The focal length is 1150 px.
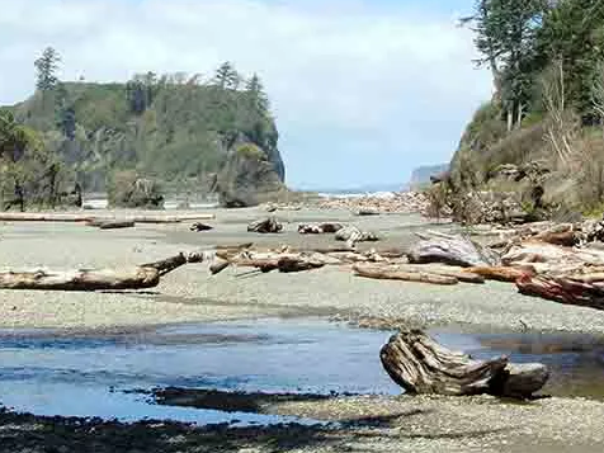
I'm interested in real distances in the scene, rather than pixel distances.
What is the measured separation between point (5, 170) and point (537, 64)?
108ft

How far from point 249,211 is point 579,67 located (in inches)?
947

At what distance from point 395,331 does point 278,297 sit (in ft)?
14.2

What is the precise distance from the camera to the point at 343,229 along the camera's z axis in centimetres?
3768

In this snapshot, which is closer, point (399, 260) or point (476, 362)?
point (476, 362)

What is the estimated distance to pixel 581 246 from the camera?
26.0 m

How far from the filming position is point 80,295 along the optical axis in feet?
66.2

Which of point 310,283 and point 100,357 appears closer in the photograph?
point 100,357

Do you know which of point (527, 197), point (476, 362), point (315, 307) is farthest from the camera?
point (527, 197)

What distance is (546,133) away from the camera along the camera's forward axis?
180ft

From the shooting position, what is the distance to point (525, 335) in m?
16.3

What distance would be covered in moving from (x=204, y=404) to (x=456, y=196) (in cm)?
3656

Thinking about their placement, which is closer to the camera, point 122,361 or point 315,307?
point 122,361

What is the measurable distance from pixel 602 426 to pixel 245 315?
9.60 metres

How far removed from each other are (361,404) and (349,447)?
88.1 inches

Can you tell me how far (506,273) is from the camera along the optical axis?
68.2 ft

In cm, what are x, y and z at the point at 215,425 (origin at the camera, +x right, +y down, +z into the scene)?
(-74, 170, 976)

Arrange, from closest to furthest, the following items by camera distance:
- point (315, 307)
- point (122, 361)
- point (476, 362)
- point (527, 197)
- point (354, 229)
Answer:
point (476, 362) → point (122, 361) → point (315, 307) → point (354, 229) → point (527, 197)

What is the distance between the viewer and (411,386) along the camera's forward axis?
37.9ft

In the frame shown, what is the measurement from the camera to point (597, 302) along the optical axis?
18.0m

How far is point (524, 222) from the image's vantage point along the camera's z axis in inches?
1664

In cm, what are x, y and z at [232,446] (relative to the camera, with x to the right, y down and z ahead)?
(-53, 168, 879)

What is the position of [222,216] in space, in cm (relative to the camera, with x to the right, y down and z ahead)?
(-422, -54, 6069)
